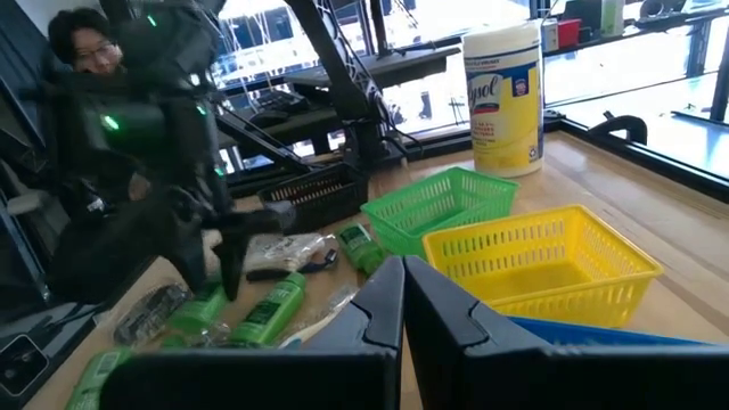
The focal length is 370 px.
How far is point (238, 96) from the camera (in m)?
3.379
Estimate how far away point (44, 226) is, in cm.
209.5
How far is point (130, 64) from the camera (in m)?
0.306
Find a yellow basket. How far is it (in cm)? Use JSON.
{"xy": [545, 263], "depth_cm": 35.4}
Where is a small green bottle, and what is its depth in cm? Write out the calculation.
Pixel: (256, 331)
Endpoints: (259, 303), (285, 326)
Size in pixels = √((285 − 259)² + (326 − 303)²) = 35 px
Physical size ≈ 3.4 cm
Distance = focal length × physical size / size in pixels = 370 × 3.4 / 35 = 35.9 cm
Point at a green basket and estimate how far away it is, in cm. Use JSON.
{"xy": [459, 197], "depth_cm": 49.8}
